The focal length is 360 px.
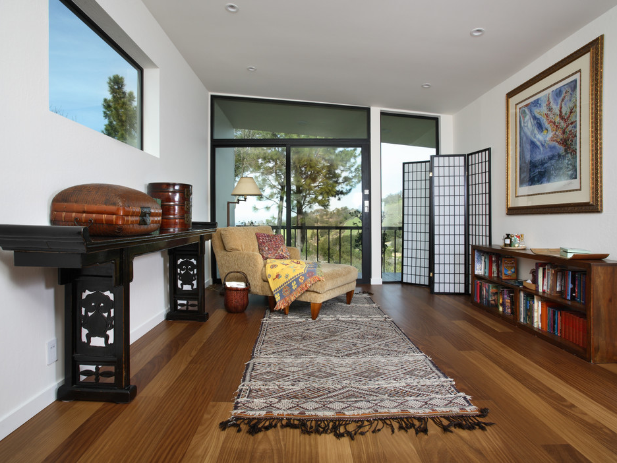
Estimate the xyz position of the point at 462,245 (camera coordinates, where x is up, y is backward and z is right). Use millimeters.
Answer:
(-172, -4549, 1965)

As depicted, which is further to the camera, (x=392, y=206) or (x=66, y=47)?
(x=392, y=206)

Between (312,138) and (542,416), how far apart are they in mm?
4178

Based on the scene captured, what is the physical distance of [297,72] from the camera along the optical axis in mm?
4014

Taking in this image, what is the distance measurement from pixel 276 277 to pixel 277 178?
208 centimetres

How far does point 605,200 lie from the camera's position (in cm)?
255

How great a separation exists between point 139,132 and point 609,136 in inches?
142

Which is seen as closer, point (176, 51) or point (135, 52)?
point (135, 52)

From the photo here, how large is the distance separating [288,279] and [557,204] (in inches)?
94.9

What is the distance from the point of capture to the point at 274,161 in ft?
16.6

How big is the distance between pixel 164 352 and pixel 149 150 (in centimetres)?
173

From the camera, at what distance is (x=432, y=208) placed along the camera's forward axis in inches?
181

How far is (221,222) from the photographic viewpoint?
5.07 m

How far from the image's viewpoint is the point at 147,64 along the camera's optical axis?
3059mm

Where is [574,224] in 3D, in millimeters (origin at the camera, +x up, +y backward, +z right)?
(55, -2843, 2132)

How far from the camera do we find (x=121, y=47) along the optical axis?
8.94ft

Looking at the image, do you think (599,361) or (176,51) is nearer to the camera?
(599,361)

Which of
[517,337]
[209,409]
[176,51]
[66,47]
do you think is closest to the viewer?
[209,409]

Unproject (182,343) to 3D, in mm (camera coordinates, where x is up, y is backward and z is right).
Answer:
(-810, -2606, -908)

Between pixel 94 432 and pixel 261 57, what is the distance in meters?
3.41

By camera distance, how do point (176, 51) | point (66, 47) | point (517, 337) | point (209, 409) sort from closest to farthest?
1. point (209, 409)
2. point (66, 47)
3. point (517, 337)
4. point (176, 51)

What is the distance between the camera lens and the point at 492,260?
368 centimetres

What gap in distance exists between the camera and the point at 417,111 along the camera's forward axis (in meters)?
5.04
